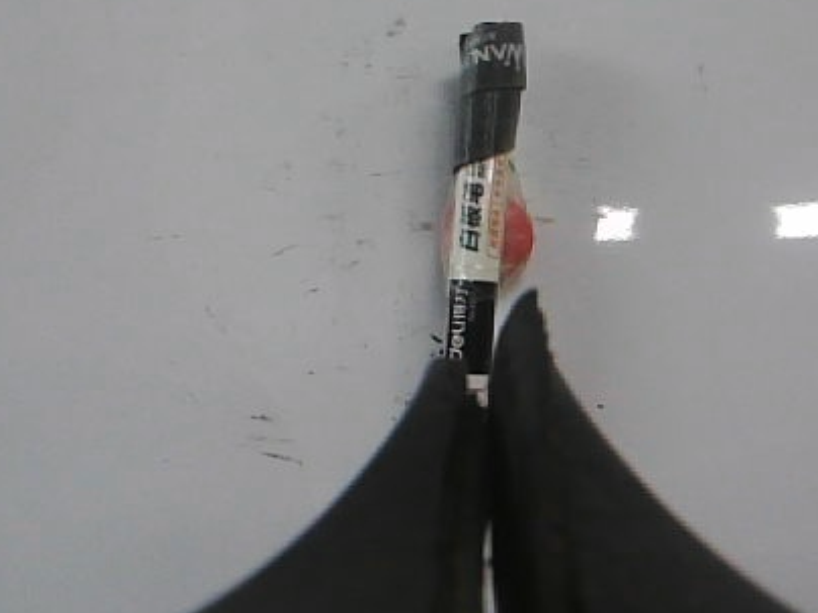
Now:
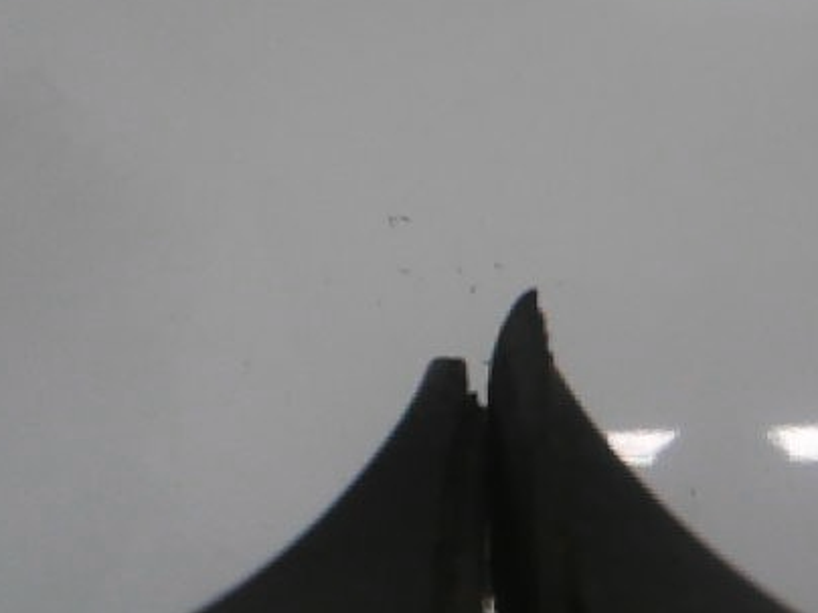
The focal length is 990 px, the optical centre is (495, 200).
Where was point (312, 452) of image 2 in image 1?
[271, 28]
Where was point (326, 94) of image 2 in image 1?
out of view
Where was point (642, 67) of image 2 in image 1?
out of view
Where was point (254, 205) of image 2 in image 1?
out of view
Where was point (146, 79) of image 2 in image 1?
out of view
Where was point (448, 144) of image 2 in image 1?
out of view
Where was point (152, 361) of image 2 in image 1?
out of view
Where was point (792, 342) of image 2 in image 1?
out of view
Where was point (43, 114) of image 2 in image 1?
out of view
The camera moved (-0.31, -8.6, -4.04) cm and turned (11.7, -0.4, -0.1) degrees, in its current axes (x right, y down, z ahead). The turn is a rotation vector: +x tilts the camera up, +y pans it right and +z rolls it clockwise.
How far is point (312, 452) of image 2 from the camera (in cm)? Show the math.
In image 1: (271, 28)
Lens distortion: small
Without the rotation = (271, 28) rotated by (-11.7, 0.4, 0.1) degrees = (282, 232)
Parallax in y = 232 − 452 = -220 px
Pixels from centre = 232 − 200 = 32 px
Depth = (focal length × move down − pixels from centre × move ahead) ÷ parallax = (990 × (-8.6) − 32 × (-4.04)) ÷ (-220) = (-8514 − (-129.28)) ÷ (-220) = -8384.72 ÷ (-220) = 38.1 cm
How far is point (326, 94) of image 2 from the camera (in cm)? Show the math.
In image 1: out of view, so can't triangulate
Depth ≈ 42.5 cm
